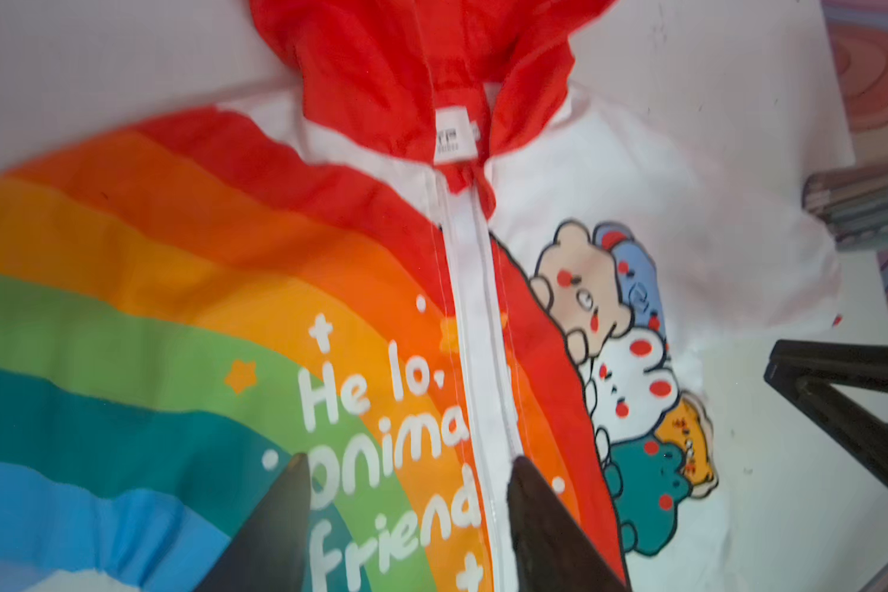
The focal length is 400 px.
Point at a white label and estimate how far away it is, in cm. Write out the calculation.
Pixel: (455, 128)
Endpoints: (449, 106), (455, 161)
Size in the image = √((455 - 449)² + (161 - 106)²) = 55 px
Physical size ≈ 3.3 cm
Depth = focal length × physical size / size in the image = 400 × 3.3 / 55 = 24.0 cm
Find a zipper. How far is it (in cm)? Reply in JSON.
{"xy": [486, 375], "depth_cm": 25.0}
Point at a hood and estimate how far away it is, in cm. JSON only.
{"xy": [403, 37], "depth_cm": 22.4}
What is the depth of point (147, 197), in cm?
18.9
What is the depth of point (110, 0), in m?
0.20
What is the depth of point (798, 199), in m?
0.41
